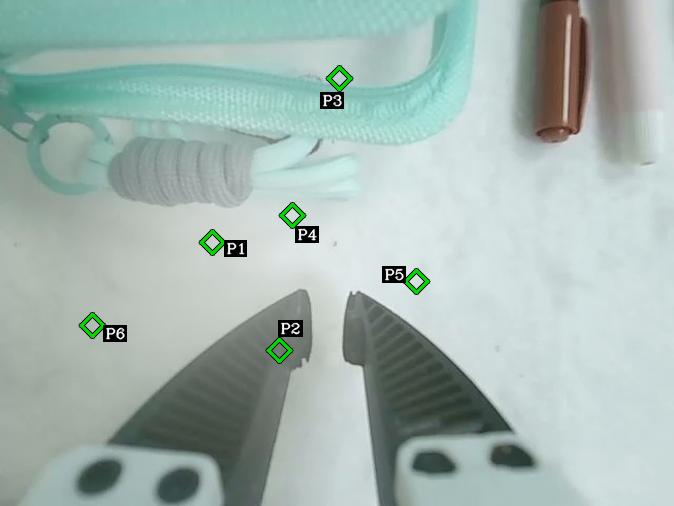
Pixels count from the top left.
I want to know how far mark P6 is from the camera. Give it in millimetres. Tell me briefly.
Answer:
169 mm or so.
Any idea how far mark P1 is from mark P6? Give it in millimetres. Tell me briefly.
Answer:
Straight line: 51 mm.
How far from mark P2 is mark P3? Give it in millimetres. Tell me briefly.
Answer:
Straight line: 116 mm.
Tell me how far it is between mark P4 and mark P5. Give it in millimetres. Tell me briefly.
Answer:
Approximately 52 mm.
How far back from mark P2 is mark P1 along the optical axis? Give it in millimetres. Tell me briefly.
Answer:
Estimated 58 mm.
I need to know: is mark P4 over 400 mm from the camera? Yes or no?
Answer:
No
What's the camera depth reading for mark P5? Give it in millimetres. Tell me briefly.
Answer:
It's 174 mm away.
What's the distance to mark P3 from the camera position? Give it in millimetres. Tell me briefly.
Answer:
I'd say 184 mm.
